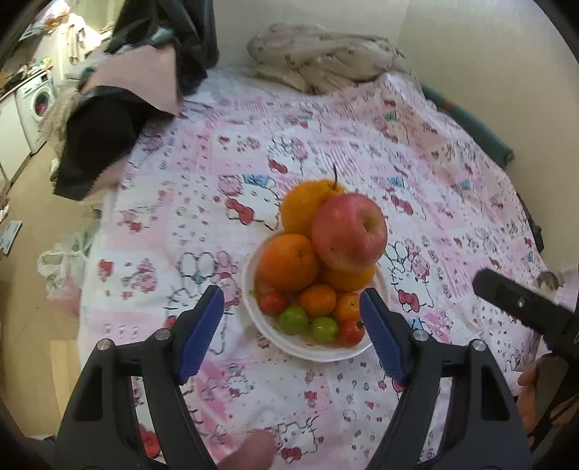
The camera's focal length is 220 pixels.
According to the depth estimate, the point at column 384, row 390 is 215 mm from the camera.
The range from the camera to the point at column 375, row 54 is 635 mm.
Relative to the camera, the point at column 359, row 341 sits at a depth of 228 mm.
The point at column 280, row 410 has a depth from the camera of 184 mm.
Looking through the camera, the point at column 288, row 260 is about 235 mm away.
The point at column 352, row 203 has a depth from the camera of 204 mm.
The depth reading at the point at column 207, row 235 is 307 mm.
